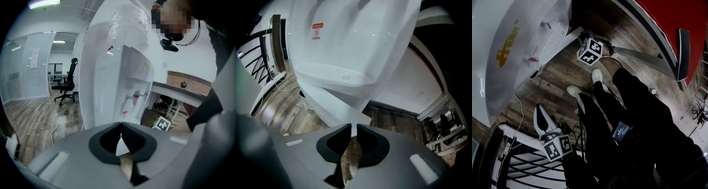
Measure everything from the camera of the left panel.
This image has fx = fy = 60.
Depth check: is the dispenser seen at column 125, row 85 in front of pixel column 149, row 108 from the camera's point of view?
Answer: yep
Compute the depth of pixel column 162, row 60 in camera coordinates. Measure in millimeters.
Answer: It's 1329 millimeters away.
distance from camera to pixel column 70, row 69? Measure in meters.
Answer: 1.055 meters or so.
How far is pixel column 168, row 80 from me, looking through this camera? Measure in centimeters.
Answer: Somewhere near 168.0 centimeters.
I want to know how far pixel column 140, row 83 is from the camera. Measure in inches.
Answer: That's 9.0 inches.
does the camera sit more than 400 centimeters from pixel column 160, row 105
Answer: nope
